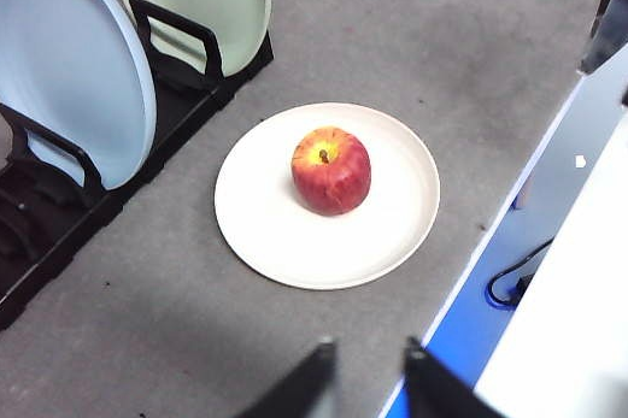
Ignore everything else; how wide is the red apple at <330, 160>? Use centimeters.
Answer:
It measures about 6.8 cm.
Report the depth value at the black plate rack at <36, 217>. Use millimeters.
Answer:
Looks like 455 mm.
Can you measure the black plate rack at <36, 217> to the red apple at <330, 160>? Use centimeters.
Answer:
Around 24.7 cm.
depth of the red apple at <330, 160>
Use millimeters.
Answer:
Close to 459 mm.
